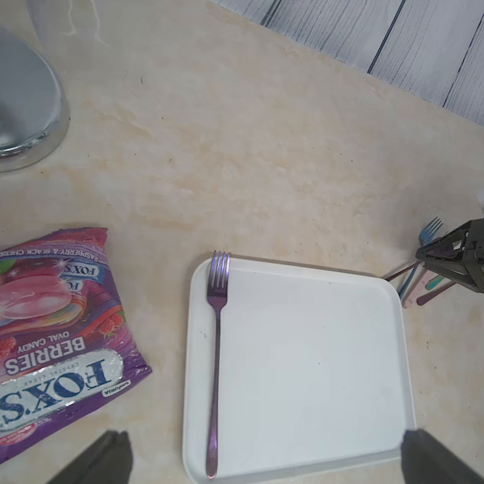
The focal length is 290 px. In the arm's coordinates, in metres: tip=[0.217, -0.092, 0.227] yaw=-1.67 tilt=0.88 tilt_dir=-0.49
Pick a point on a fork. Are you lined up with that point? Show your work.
Fork: at (216, 350)
Going straight down, the gripper lands at: (163, 397)
Offset right in the picture ≈ 0.049 m
Offset up in the picture ≈ 0.042 m
Picture right, in the arm's axes = (cos(yaw), sin(yaw)) = (cos(-1.67), sin(-1.67)) = (-0.099, -0.995)
Picture up, in the arm's axes = (-sin(yaw), cos(yaw)) = (0.995, -0.099)
Move = offset right × picture right + offset up × picture up = 0.049 × (-0.099, -0.995) + 0.042 × (0.995, -0.099) = (0.037, -0.053) m
Goal = tip + move = (0.217, -0.092) + (0.037, -0.053) = (0.254, -0.145) m
Length of the move = √(0.037² + (-0.053)²) = 0.065 m
Lined up (within 0.02 m)? 0.065 ≥ 0.02, so no
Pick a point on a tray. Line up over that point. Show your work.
Tray: at (316, 358)
Going straight down, the gripper lands at: (163, 397)
Offset right in the picture ≈ 0.177 m
Offset up in the picture ≈ 0.038 m
Picture right, in the arm's axes = (cos(yaw), sin(yaw)) = (cos(-1.67), sin(-1.67)) = (-0.099, -0.995)
Picture up, in the arm's axes = (-sin(yaw), cos(yaw)) = (0.995, -0.099)
Move = offset right × picture right + offset up × picture up = 0.177 × (-0.099, -0.995) + 0.038 × (0.995, -0.099) = (0.020, -0.180) m
Goal = tip + move = (0.217, -0.092) + (0.020, -0.180) = (0.237, -0.272) m
Length of the move = √(0.020² + (-0.180)²) = 0.181 m
Lined up before the move (within 0.02 m)? 0.181 ≥ 0.02, so no
